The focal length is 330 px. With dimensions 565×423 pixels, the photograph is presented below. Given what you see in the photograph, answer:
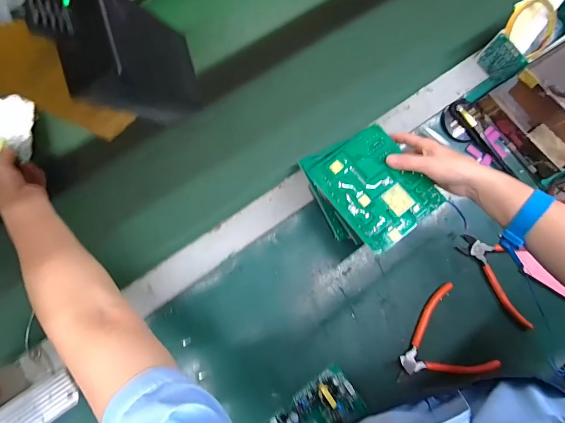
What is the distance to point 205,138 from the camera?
1.856 ft

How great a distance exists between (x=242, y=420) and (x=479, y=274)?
0.39m

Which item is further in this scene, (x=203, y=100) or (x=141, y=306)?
(x=203, y=100)

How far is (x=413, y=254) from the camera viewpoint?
19.16 inches

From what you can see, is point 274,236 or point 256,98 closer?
point 274,236

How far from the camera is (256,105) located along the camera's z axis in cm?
57.2

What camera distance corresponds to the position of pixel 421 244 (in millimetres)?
491

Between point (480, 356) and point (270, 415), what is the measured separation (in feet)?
1.01

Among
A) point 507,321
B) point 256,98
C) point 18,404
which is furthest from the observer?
point 256,98

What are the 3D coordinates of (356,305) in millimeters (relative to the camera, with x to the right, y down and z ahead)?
(105, 134, 470)

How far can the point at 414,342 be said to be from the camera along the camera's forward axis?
45.3 centimetres

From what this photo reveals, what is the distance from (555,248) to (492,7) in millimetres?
407

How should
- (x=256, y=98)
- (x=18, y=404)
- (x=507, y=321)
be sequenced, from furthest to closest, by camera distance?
(x=256, y=98)
(x=507, y=321)
(x=18, y=404)

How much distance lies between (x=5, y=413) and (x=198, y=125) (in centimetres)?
46.4

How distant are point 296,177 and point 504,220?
0.27 meters

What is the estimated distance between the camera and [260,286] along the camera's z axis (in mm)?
465

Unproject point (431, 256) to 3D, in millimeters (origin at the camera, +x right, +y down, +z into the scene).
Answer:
(221, 66, 492)

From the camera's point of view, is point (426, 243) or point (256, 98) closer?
point (426, 243)

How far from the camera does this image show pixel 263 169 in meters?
0.59

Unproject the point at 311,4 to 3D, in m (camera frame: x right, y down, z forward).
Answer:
(0.051, -0.364, 0.583)

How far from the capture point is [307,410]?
423 millimetres

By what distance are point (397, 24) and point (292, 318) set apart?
531 mm

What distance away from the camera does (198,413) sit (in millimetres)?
241
